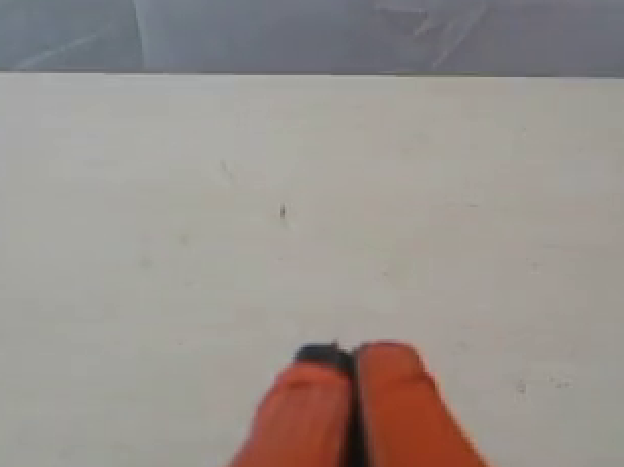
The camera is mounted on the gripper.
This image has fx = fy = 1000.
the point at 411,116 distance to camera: 26.3 inches
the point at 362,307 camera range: 19.8 inches
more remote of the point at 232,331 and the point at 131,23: the point at 131,23
